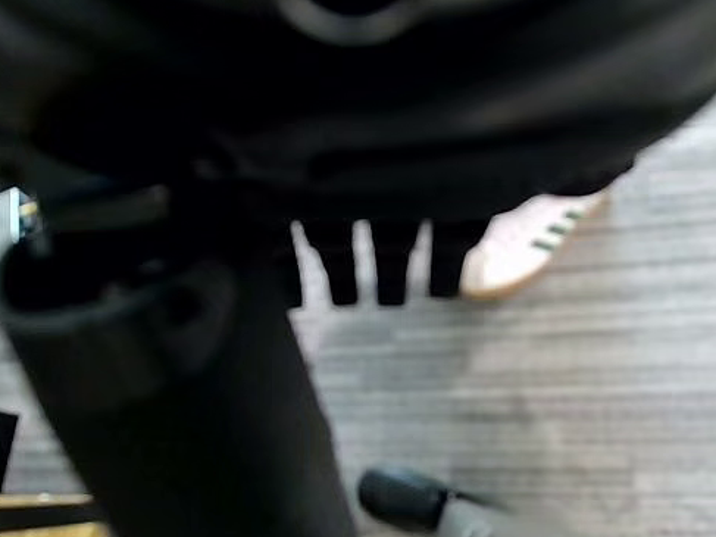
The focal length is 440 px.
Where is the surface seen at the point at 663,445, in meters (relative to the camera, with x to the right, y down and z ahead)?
(0.350, 0.202, 0.474)

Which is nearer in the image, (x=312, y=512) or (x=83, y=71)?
(x=83, y=71)

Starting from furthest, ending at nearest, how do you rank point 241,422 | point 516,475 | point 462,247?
point 516,475
point 462,247
point 241,422

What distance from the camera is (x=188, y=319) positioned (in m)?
0.065

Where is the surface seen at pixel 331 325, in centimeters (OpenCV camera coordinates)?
(-3.9, 8.3, 62.9)

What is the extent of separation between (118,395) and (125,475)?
0.016 m

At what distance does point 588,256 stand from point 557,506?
317mm

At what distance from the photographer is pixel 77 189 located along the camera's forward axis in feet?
0.207

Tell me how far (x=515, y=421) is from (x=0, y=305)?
0.549 m

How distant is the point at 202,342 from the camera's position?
67mm

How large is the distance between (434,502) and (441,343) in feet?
0.645

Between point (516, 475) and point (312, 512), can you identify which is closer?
point (312, 512)

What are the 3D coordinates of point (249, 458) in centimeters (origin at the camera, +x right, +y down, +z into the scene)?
(-1.9, 3.3, 7.6)

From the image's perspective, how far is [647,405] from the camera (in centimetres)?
49.4

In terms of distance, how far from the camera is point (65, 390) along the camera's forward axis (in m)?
0.063

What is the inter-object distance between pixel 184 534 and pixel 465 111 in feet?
0.264

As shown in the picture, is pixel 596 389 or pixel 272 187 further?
pixel 596 389

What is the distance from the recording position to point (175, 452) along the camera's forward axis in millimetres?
70

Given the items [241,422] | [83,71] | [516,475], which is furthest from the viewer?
[516,475]

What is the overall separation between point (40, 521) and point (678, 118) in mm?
538

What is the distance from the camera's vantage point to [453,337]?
1.903 feet

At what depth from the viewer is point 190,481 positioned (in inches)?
2.83

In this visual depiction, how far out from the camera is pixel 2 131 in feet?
0.188
